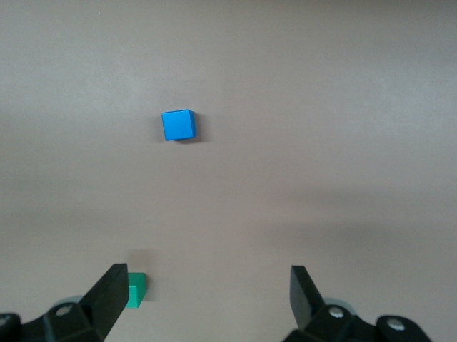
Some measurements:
### Euclidean distance, fingertips → the blue block at (178, 122)?
0.354 m

